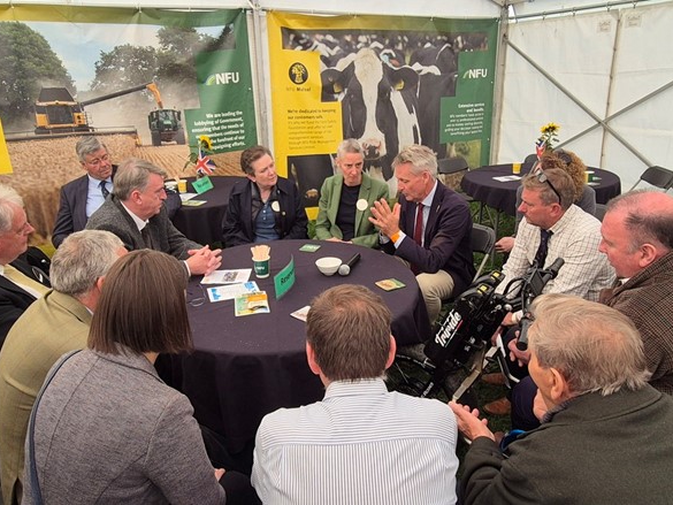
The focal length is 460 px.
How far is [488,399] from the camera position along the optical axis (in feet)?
11.1

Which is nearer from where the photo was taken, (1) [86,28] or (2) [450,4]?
(1) [86,28]

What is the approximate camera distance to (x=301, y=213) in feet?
14.7

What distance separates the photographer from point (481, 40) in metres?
7.84

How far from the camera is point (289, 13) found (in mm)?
6242

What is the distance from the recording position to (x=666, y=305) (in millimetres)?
1754

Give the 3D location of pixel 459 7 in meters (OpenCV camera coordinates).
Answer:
(1.98, -3.94, 7.39)

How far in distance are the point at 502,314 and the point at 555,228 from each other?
77 cm

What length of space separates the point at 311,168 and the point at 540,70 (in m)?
4.16

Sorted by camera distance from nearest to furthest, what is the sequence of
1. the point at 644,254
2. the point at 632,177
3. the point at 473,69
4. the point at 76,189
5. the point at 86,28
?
the point at 644,254
the point at 76,189
the point at 86,28
the point at 632,177
the point at 473,69

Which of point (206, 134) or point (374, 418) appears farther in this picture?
point (206, 134)

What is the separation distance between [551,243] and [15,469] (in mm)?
3042

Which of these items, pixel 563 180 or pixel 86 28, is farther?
pixel 86 28

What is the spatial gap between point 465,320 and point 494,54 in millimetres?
7079

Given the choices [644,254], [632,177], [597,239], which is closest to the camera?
[644,254]

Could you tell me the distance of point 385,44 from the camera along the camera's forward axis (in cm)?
712

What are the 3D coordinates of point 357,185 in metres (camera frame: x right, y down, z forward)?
(0.20, -0.63, 4.33)

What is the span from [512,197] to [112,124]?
4973 mm

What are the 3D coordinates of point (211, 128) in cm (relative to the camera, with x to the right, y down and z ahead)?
(-170, -169, 631)

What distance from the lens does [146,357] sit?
1.59 meters

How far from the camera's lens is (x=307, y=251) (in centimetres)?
341

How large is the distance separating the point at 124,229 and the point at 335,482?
2.55 meters

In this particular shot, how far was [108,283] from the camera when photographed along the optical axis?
1546mm
